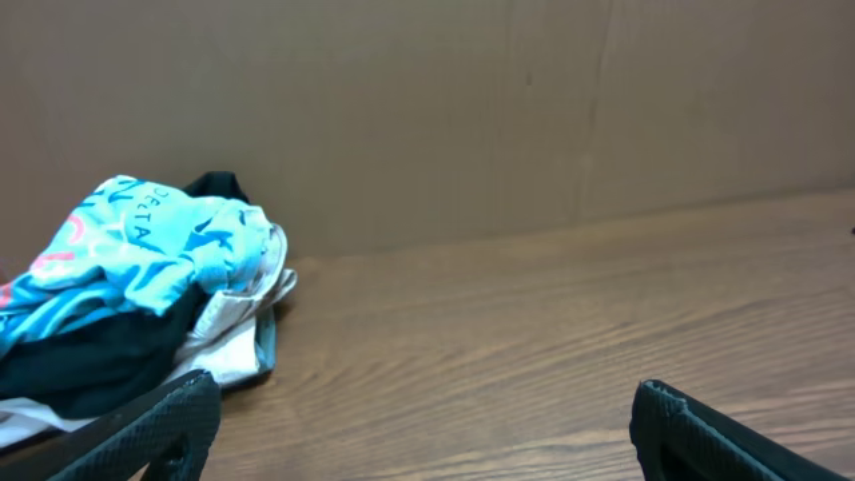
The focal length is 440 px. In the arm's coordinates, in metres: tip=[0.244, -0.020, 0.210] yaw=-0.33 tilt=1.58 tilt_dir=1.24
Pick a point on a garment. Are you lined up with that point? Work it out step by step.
Garment: at (150, 239)
Spot straight below the gripper: below the picture
Gap right in the picture ≈ -0.275 m
Gap up in the picture ≈ 0.309 m
Picture right, in the arm's axes = (cos(yaw), sin(yaw)) = (cos(-0.33), sin(-0.33)) = (0.946, -0.324)
Picture up, in the arm's axes = (-sin(yaw), cos(yaw)) = (0.324, 0.946)
Move = gap right × picture right + gap up × picture up = -0.275 × (0.946, -0.324) + 0.309 × (0.324, 0.946) = (-0.160, 0.381) m
New position = tip + move = (0.244, -0.020) + (-0.160, 0.381) = (0.084, 0.361) m
Length of the move = √((-0.160)² + 0.381²) = 0.413 m
Lined up (within 0.02 m)? 0.413 ≥ 0.02, so no
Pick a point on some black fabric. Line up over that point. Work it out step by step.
Black fabric: at (84, 369)
Spot straight below the gripper: below the picture
Gap right in the picture ≈ -0.263 m
Gap up in the picture ≈ 0.178 m
Picture right, in the arm's axes = (cos(yaw), sin(yaw)) = (cos(-0.33), sin(-0.33)) = (0.946, -0.324)
Picture up, in the arm's axes = (-sin(yaw), cos(yaw)) = (0.324, 0.946)
Move = gap right × picture right + gap up × picture up = -0.263 × (0.946, -0.324) + 0.178 × (0.324, 0.946) = (-0.191, 0.254) m
New position = tip + move = (0.244, -0.020) + (-0.191, 0.254) = (0.053, 0.234) m
Length of the move = √((-0.191)² + 0.254²) = 0.318 m
Lined up already (within 0.02 m)? 0.318 ≥ 0.02, so no
